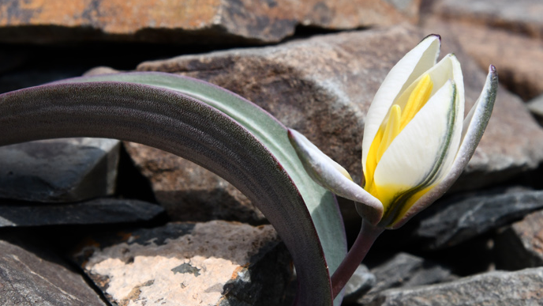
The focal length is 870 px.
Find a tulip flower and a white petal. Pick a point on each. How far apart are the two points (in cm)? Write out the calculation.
Tulip flower: pixel (406, 146), depth ~ 14.4 cm
White petal: pixel (397, 86), depth ~ 15.2 cm
Difference across the image ~ 1.1 cm
Depth difference = 15.2 - 14.4 = 0.8 cm
Straight-line distance = sqrt(difference across the image**2 + depth difference**2) = sqrt(1.1**2 + 0.8**2) = 1.4 cm
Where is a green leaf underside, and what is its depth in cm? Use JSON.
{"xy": [135, 121], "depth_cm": 16.6}
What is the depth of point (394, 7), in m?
0.25
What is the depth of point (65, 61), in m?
0.24
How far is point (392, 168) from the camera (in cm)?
14.6
